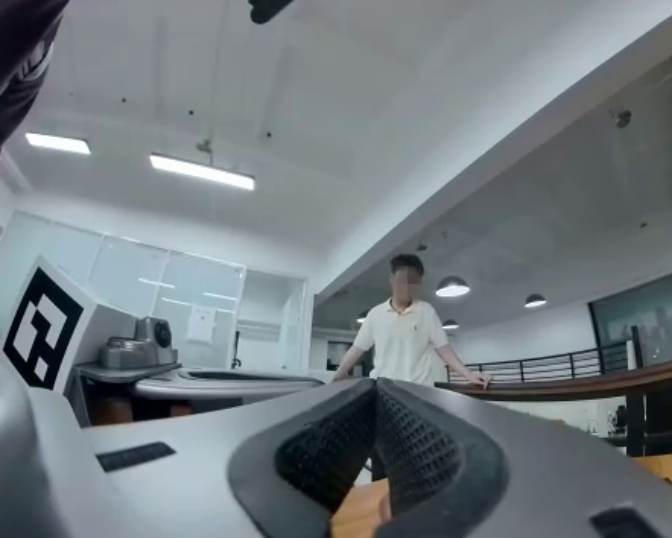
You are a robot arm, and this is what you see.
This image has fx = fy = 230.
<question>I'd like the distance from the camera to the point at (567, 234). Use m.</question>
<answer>The depth is 3.32 m.</answer>
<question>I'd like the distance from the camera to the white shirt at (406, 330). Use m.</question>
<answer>The depth is 1.28 m.</answer>
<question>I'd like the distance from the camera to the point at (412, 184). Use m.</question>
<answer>The depth is 1.73 m.</answer>
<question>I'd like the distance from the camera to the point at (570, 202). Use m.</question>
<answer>The depth is 2.63 m.</answer>
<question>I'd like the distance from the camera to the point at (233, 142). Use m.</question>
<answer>The depth is 3.11 m.</answer>
